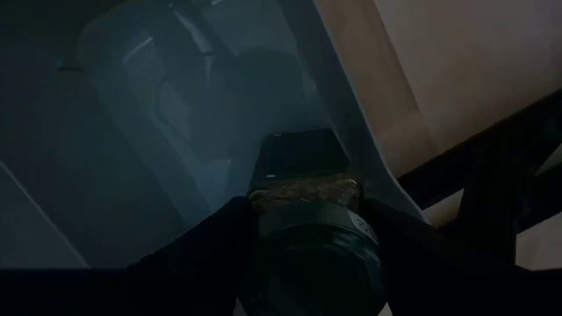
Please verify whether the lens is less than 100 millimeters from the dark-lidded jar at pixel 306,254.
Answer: yes
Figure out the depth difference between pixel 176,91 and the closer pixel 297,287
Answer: 99 millimeters
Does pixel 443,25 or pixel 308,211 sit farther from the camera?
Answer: pixel 443,25
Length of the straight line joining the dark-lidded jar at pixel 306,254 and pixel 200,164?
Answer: 130 millimeters
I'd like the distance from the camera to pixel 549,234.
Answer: 217 millimeters
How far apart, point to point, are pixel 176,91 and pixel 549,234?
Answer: 291 millimeters
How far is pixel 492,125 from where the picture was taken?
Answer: 198 millimeters
